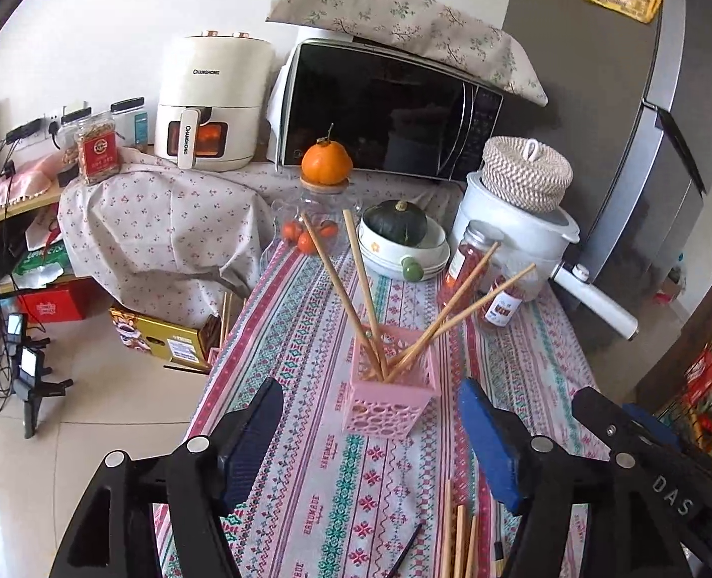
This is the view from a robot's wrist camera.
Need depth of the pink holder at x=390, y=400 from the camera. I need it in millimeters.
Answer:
267 mm
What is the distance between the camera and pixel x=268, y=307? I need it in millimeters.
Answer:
441 mm
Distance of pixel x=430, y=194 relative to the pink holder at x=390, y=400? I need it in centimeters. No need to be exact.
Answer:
59 cm
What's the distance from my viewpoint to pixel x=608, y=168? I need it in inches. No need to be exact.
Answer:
19 in
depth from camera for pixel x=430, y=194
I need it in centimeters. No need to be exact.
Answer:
73 cm
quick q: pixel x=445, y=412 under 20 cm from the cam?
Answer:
no
